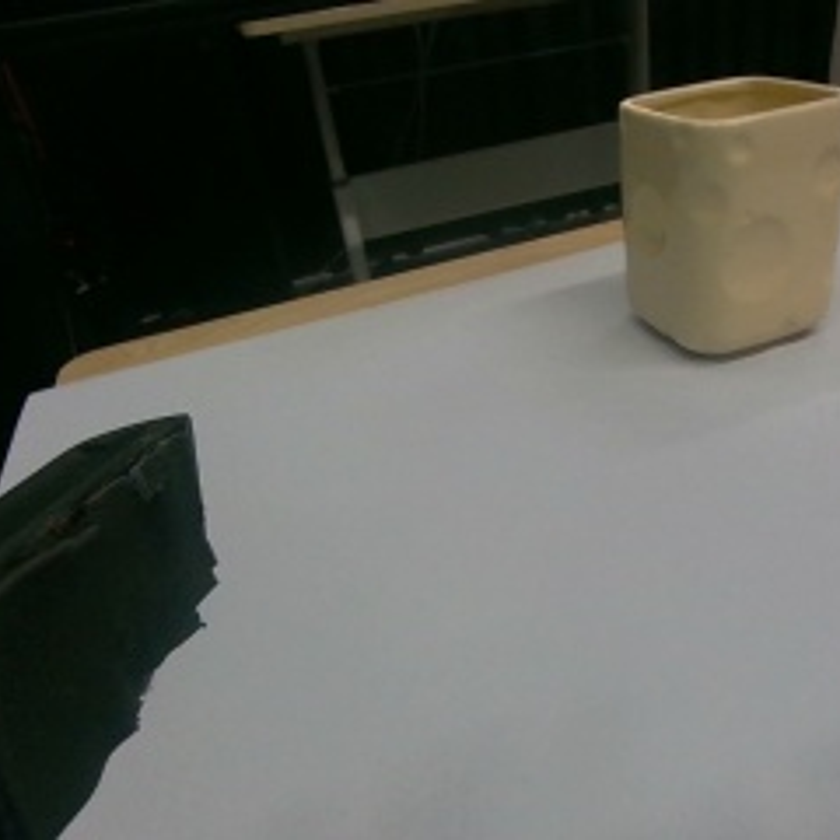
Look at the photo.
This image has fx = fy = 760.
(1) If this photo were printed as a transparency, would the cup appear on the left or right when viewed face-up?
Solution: right
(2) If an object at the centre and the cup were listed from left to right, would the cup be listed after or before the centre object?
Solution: after
